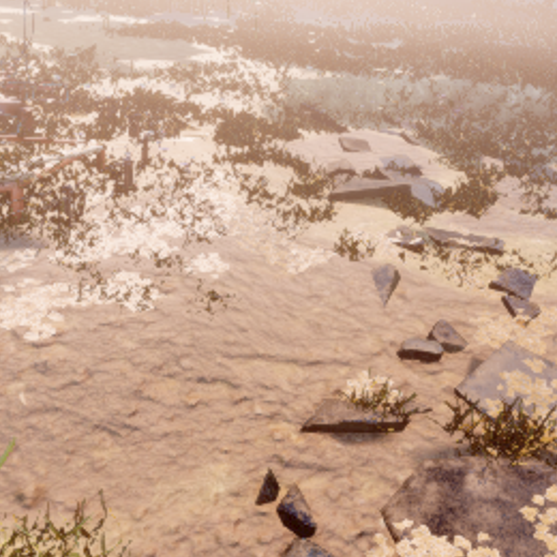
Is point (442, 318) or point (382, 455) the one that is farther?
point (442, 318)

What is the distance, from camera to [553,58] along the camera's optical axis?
37124 millimetres

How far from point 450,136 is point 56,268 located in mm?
14981

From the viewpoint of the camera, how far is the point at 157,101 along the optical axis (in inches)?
839

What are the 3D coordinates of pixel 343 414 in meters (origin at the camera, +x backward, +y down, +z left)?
(-8.14, 1.56, -0.81)

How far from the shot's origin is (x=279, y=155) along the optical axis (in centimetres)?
1676

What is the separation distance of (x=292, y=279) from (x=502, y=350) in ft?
12.3

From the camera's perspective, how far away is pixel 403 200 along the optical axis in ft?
52.3

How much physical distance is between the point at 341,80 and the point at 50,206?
1481cm

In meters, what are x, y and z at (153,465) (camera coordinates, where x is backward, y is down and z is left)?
(-7.50, 1.90, 1.24)

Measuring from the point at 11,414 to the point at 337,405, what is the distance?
3544 millimetres

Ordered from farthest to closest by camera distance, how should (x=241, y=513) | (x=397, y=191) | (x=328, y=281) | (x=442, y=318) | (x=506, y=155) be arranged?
(x=506, y=155) → (x=397, y=191) → (x=328, y=281) → (x=442, y=318) → (x=241, y=513)

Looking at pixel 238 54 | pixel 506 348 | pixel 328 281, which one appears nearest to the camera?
pixel 506 348

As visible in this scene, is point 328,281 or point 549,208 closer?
point 328,281

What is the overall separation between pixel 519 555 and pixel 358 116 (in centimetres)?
1906

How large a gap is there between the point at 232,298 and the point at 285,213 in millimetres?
4209

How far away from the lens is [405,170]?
1776 centimetres

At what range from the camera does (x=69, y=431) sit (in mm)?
7846

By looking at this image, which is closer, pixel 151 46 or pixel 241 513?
pixel 241 513

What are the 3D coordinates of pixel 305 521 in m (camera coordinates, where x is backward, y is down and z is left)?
(-6.64, 2.24, -0.29)

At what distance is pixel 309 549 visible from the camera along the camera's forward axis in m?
6.37

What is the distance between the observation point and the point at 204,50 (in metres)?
29.7

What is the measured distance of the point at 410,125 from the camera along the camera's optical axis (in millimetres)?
23297
